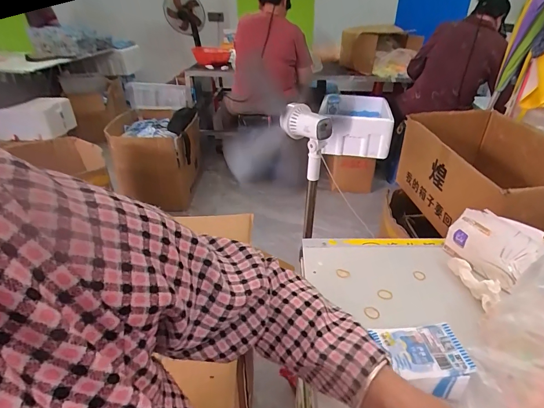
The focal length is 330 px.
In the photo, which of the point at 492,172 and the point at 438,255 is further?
the point at 492,172

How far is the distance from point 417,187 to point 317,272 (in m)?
0.676

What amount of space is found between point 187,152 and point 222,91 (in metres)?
0.795

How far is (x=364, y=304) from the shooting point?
1.587 feet

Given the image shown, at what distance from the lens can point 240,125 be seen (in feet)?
6.464

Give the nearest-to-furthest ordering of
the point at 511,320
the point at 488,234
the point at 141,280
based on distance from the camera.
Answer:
1. the point at 141,280
2. the point at 511,320
3. the point at 488,234

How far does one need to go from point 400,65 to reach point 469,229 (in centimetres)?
156.8

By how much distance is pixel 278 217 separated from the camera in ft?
5.851

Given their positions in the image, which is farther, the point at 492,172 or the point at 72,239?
the point at 492,172

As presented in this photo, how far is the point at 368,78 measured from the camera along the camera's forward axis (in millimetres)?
1903

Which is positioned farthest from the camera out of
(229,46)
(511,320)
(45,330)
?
(229,46)

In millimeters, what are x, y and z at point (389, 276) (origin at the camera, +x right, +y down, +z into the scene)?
(195, 120, 522)

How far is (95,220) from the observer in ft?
0.622

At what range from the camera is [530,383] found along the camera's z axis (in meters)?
0.327

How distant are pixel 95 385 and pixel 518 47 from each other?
1.358 meters

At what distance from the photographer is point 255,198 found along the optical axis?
6.231 ft

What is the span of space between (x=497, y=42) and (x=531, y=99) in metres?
0.608

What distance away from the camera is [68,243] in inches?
6.72

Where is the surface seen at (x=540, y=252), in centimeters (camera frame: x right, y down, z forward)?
(40.5, 7.4, 45.7)

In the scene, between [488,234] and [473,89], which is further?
[473,89]

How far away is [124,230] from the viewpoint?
203 millimetres

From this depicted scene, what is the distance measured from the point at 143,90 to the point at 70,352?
1.999 m

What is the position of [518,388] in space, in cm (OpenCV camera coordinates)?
(26.7, 19.9, 33.1)
